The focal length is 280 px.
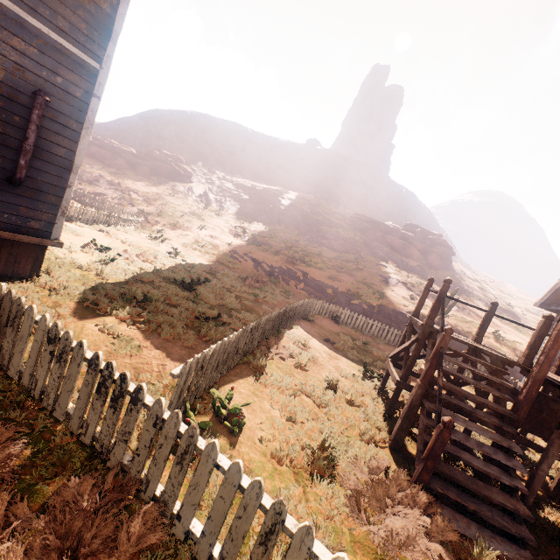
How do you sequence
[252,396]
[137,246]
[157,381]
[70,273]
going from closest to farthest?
[157,381]
[252,396]
[70,273]
[137,246]

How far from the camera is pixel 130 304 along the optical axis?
705cm

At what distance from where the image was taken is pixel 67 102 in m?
5.95

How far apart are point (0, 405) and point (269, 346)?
5.23 m

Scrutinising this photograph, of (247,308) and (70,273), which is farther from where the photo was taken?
(247,308)

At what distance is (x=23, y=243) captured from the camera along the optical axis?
6.32 metres

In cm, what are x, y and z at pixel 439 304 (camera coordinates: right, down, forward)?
(364, 55, 638)

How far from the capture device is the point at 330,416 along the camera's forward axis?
582 centimetres

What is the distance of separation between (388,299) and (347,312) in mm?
7287

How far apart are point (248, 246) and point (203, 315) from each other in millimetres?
19049

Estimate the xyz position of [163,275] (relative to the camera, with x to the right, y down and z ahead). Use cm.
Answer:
(-474, -20, 1135)

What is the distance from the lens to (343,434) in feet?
17.5

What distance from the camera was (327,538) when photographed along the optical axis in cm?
312

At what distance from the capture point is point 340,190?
63.8m

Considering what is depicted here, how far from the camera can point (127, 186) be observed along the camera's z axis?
107ft

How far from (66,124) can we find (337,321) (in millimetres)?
13918

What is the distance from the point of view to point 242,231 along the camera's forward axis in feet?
103

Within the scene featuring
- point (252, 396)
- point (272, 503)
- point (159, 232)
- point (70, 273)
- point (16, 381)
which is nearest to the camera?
point (272, 503)

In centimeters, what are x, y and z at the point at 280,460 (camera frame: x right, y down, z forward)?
(1, 264, 409)

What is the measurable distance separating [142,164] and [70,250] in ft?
113

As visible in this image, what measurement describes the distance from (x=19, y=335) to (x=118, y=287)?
444 cm

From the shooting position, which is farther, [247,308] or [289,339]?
[247,308]

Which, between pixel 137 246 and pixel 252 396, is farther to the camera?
pixel 137 246
